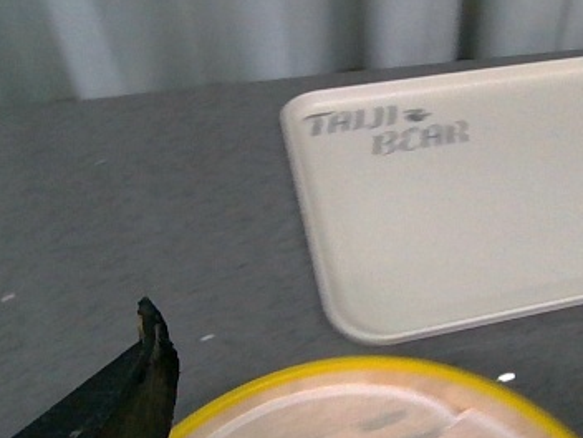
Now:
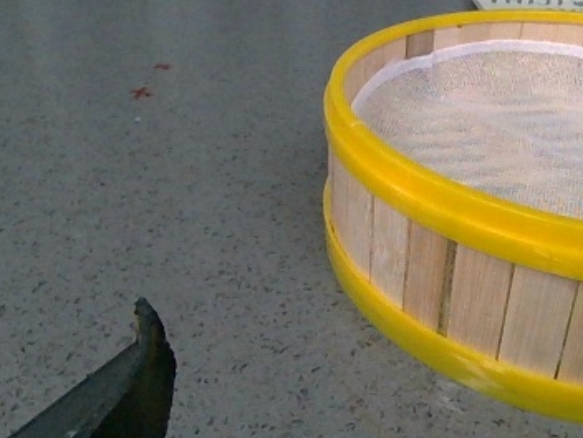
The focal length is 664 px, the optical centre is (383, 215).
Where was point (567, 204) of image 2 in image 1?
out of view
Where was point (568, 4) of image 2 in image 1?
[402, 119]
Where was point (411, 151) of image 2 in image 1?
out of view
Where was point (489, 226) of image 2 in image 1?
out of view
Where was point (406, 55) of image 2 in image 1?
out of view
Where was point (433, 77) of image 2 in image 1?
out of view
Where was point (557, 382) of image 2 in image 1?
out of view
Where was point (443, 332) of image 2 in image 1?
out of view
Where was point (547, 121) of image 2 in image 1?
out of view
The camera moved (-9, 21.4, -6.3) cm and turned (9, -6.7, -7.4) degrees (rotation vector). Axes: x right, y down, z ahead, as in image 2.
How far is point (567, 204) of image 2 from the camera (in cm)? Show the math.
Match in image 1: out of view, so can't triangulate
Depth ≈ 25.1 cm
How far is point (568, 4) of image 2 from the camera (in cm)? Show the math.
Match in image 1: (402, 119)
Lens distortion: small
Corrected for the turn = (402, 119) rotated by (-9, 6.7, 7.4) degrees = (485, 232)
Parallax in y = 232 − 4 = 228 px
Pixels from centre = 232 − 215 = 17 px
Depth = (focal length × move down − pixels from centre × move ahead) ÷ parallax = (664 × 21.4 − 17 × (-6.3)) ÷ 228 = (14209.6 − (-107.1)) ÷ 228 = 14316.7 ÷ 228 = 62.8 cm
